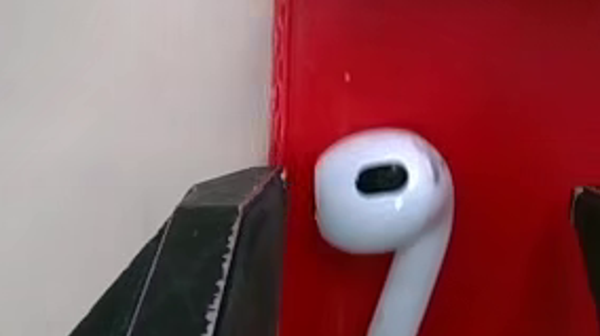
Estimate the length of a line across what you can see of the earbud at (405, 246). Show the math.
Actual size ≈ 1.5 cm
Endpoints: (334, 246), (446, 246)
Apparent size = 446 − 334 = 112 px
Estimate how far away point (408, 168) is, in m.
0.100
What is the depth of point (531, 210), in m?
0.111
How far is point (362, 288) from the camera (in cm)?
11.0
